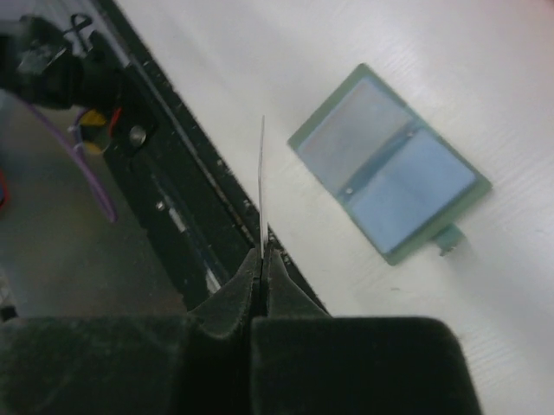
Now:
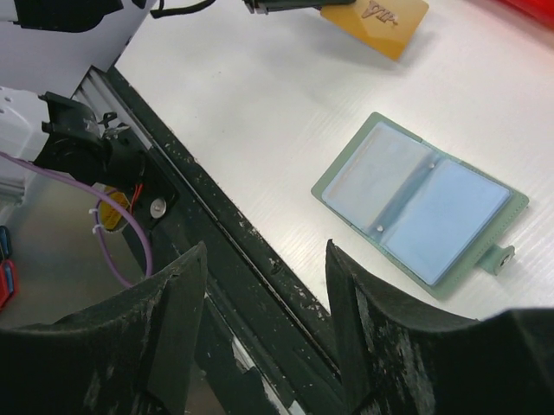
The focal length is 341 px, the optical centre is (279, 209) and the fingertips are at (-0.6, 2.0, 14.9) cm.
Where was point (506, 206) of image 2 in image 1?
[469, 191]
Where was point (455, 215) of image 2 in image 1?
[420, 192]
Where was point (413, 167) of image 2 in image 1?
[390, 134]
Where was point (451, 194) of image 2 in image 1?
[420, 170]
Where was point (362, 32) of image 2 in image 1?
out of view
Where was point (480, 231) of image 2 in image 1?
[440, 211]
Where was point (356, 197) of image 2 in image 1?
[329, 157]
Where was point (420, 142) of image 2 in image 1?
[402, 107]
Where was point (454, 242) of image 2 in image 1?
[414, 218]
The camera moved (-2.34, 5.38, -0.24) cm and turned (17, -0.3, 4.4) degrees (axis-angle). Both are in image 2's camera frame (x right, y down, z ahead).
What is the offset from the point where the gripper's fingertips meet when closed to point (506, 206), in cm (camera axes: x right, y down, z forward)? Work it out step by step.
Same point in image 1: (469, 191)
Lens distortion: small
With the camera's turn undone = (469, 191) rotated by (-17, 0.3, -4.4) degrees = (478, 279)
Shift in y = 279 - 206 = 73 px
Pixels from centre = 279 - 209 = 70 px
Depth = (focal length · move down - pixels from centre · move ahead) / shift = (341 · 5.38 - 70 · (-0.24)) / 73 = (1834.58 - (-16.8)) / 73 = 1851.38 / 73 = 25.4 cm
Right of the camera ≈ 17.2 cm
Down from the camera ≈ -0.2 cm
From the fingertips = (right, down, depth) - fingertips = (17.2, -0.2, 25.4) - (-0.6, 2.0, 14.9) = (17.8, -2.2, 10.5) cm
Between the fingers? no
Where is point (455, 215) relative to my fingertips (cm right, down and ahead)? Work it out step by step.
Same point in image 1: (420, 192)
Lens distortion: small
With the camera's turn undone = (420, 192) rotated by (-17, 0.3, -4.4) degrees = (428, 284)
Shift in y = 284 - 215 = 69 px
Pixels from centre = 284 - 209 = 75 px
Depth = (focal length · move down - pixels from centre · move ahead) / shift = (341 · 5.38 - 75 · (-0.24)) / 69 = (1834.58 - (-18)) / 69 = 1852.58 / 69 = 26.8 cm
Right of the camera ≈ 14.0 cm
Down from the camera ≈ 0.5 cm
From the fingertips = (right, down, depth) - fingertips = (14.0, 0.5, 26.8) - (-0.6, 2.0, 14.9) = (14.6, -1.5, 11.9) cm
Between the fingers? no
